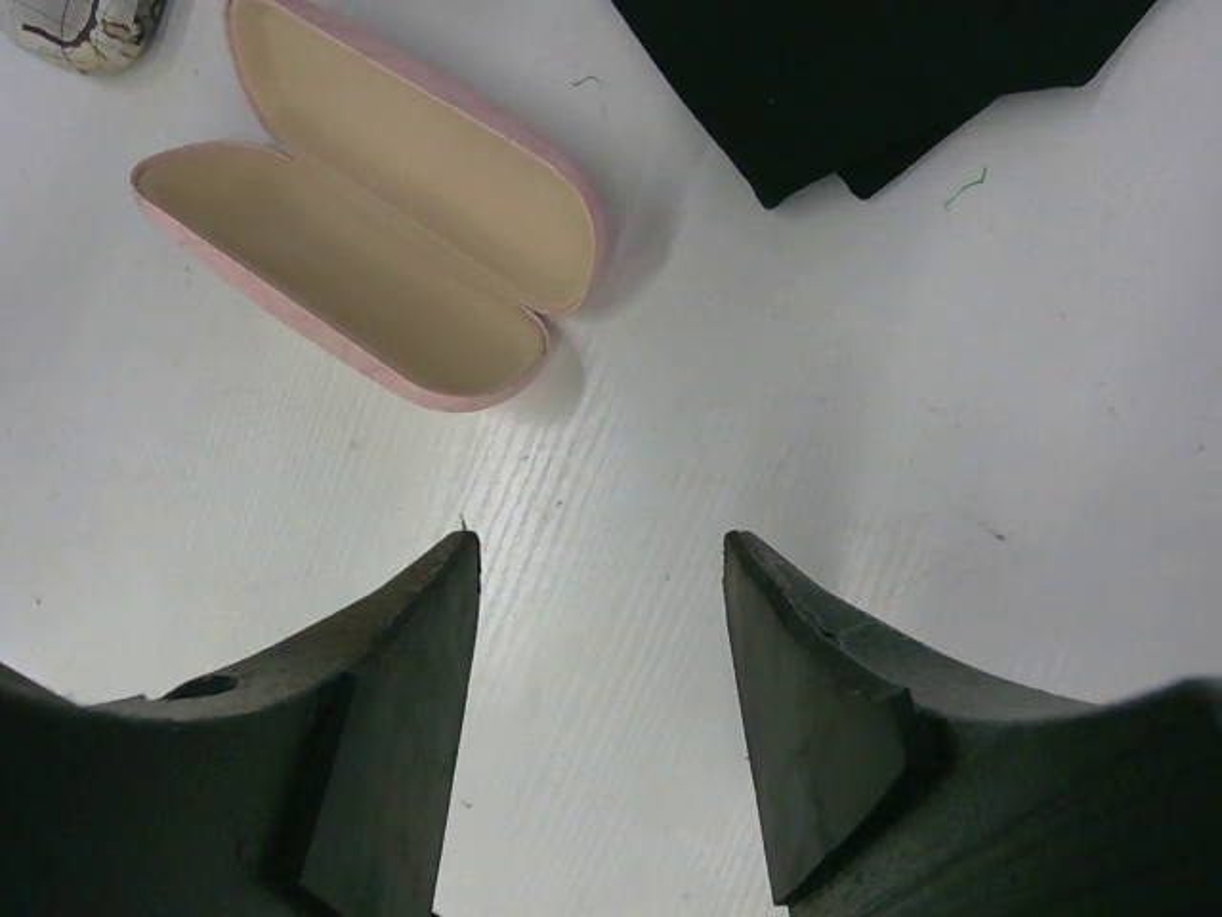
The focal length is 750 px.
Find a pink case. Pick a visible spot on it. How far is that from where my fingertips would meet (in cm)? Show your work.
Where the fingertips would meet: pixel (601, 545), depth ≈ 14.9 cm
Pink case: pixel (413, 230), depth ≈ 27.6 cm
Ahead = object depth - fingertip depth = 27.6 - 14.9 = 12.7 cm
Right of the fingertips ≈ -7.2 cm
Down from the fingertips ≈ -10.3 cm
Total distance = √(ahead² + right² + down²) = √(12.7² + (-7.2)² + (-10.3)²) = 17.9 cm
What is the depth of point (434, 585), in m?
0.110
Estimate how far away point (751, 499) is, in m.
0.251
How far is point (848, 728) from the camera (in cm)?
7.4
